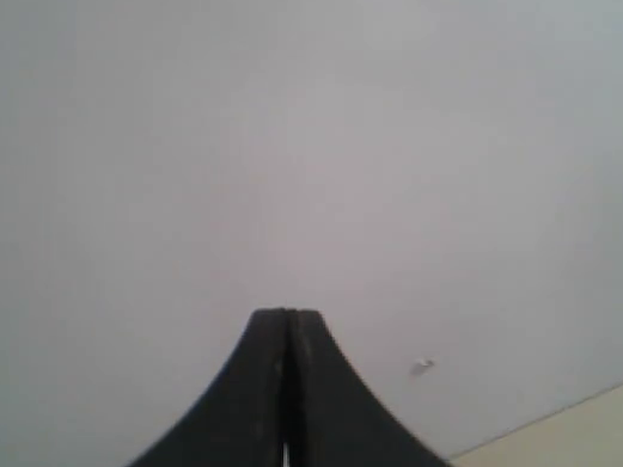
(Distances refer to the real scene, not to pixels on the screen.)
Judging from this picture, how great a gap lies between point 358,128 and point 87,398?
0.352 metres

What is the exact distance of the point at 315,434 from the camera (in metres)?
0.076

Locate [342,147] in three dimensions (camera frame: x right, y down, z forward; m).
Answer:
(0.028, -0.076, 0.517)

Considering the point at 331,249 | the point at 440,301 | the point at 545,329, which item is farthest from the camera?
the point at 545,329

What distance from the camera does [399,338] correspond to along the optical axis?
601 millimetres

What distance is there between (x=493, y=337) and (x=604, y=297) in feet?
0.405

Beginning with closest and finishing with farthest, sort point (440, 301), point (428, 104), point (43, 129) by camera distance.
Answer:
point (43, 129) → point (428, 104) → point (440, 301)

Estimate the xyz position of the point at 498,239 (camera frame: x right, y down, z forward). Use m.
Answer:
(0.180, 0.005, 0.582)

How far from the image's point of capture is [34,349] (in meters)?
0.526

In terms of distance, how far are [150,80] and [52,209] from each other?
0.451ft

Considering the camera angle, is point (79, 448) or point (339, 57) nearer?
point (339, 57)

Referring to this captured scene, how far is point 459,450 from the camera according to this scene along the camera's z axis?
66.8 centimetres

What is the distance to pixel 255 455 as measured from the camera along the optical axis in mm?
70

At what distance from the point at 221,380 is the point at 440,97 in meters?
0.467

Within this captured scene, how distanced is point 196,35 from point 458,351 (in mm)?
403

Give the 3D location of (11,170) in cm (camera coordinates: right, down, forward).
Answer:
(-24.6, -5.2, 47.4)

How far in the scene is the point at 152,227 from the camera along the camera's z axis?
0.511 m

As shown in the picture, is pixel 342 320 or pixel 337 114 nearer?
pixel 337 114

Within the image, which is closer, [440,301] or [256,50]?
[256,50]

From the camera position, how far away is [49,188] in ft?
1.586

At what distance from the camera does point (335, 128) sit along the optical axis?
511mm

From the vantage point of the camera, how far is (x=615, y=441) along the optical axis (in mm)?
631

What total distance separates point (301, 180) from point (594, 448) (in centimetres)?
41.0
